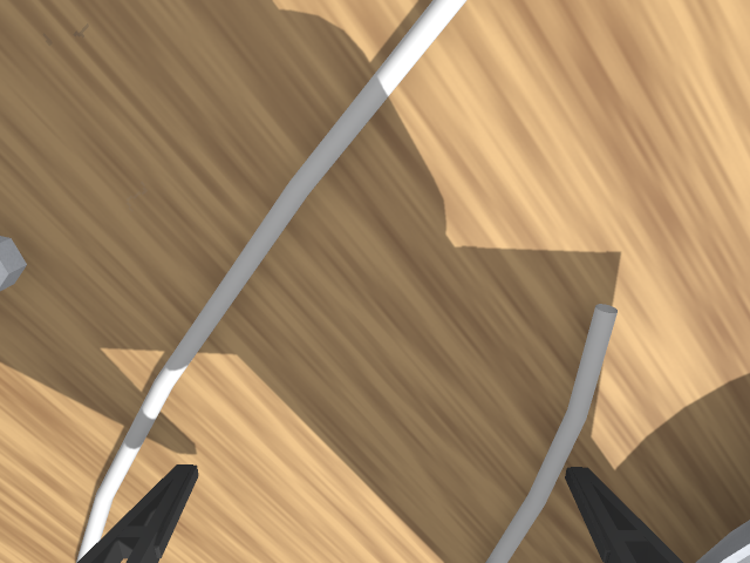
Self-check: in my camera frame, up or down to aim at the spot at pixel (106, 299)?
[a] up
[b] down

a

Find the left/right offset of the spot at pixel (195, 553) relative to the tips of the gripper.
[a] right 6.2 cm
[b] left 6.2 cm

b

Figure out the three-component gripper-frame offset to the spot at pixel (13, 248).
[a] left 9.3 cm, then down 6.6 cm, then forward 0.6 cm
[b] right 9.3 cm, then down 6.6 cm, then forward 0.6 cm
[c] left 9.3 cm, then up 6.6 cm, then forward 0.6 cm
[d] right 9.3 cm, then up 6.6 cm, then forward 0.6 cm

c

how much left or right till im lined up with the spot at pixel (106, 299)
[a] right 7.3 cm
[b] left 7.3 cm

b

